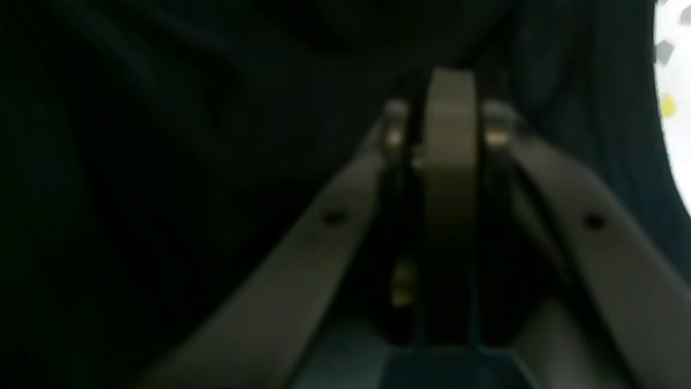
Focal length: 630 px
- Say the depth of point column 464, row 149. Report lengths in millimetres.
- Depth: 95 millimetres.
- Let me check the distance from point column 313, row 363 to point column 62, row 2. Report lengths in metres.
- Somewhere around 0.185 metres.
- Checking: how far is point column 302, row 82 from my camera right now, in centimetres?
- Depth: 20.2 centimetres.
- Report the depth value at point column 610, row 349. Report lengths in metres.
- 0.062 metres from the camera.
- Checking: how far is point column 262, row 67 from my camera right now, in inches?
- Around 8.0 inches.
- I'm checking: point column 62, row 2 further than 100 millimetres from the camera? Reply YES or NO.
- YES
